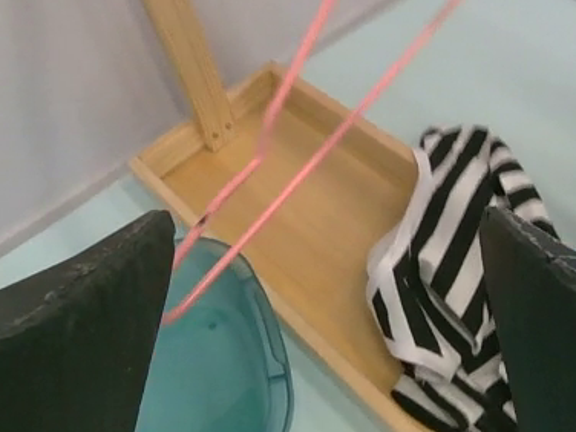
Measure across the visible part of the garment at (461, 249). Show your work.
True size: about 31.0 cm
Opposite edges: (439, 431), (476, 127)
Size in the image = sqrt((476 - 439)^2 + (431 - 127)^2) = 306 px
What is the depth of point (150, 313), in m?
0.130
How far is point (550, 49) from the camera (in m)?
0.825
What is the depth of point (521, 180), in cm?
57.2
